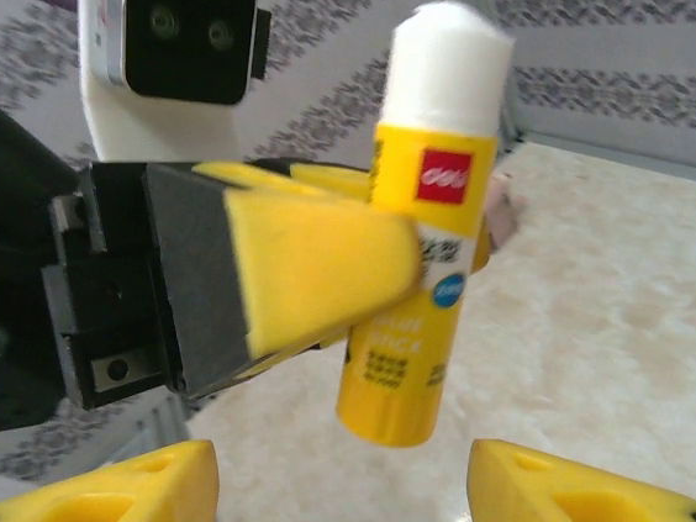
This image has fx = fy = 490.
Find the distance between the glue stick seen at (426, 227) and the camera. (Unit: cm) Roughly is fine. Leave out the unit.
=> 10
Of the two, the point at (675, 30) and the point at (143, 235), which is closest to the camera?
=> point at (143, 235)
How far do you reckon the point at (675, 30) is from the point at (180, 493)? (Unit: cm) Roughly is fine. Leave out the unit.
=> 68
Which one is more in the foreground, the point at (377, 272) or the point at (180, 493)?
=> point at (180, 493)
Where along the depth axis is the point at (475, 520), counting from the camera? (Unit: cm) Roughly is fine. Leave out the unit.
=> 9
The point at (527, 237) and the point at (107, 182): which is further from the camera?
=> point at (527, 237)
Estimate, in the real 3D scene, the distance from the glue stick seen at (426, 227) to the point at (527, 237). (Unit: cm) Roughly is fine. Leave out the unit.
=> 61
